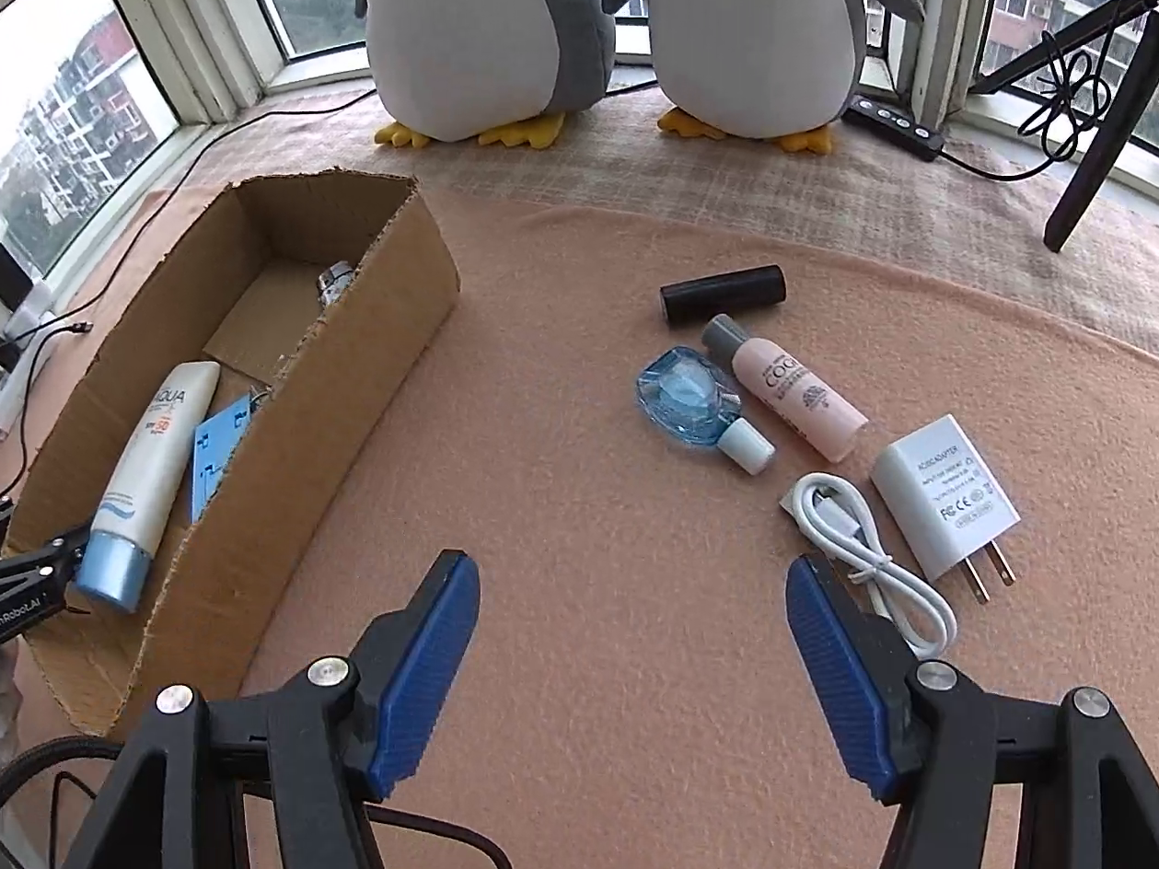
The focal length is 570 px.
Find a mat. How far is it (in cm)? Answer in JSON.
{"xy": [629, 694], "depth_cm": 16.5}
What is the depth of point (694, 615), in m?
0.18
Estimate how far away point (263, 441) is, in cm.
16.1
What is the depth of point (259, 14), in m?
0.42
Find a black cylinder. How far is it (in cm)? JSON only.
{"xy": [725, 294], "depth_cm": 22.7}
